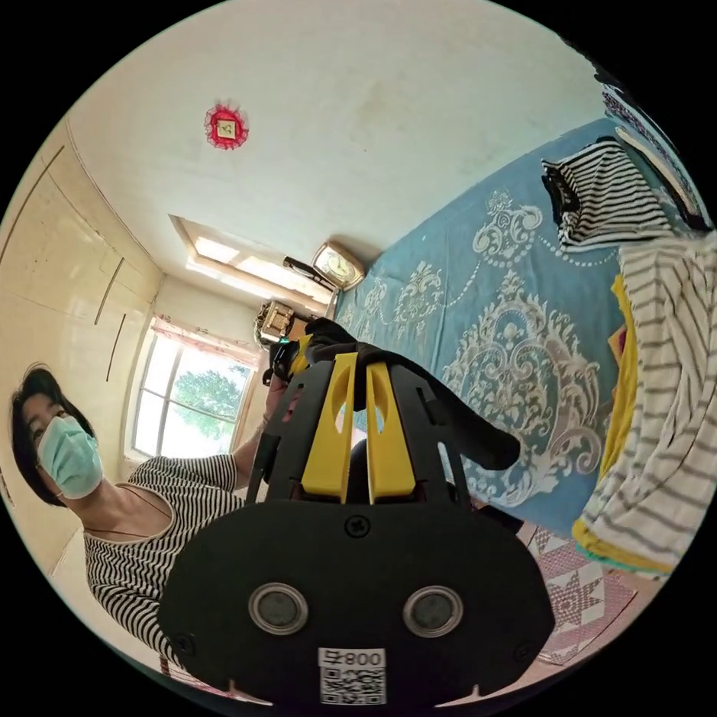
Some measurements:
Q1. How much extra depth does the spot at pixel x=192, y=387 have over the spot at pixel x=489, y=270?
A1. 2559 millimetres

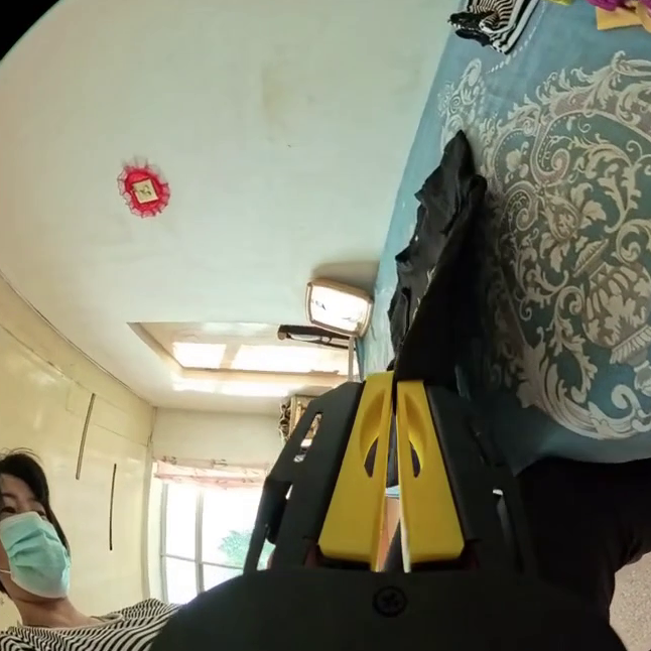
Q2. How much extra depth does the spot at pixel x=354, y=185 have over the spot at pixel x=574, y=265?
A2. 834 millimetres

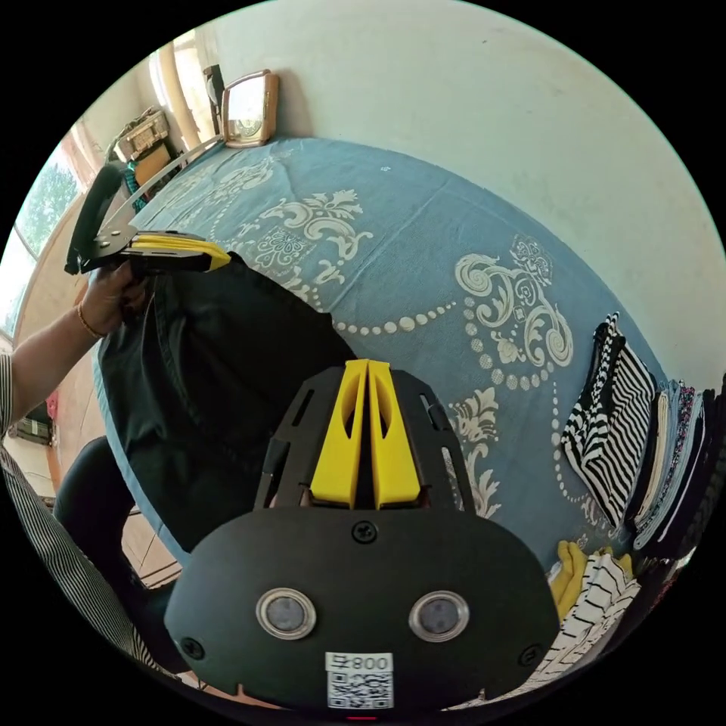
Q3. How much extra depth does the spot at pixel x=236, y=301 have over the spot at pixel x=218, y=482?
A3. 65 millimetres

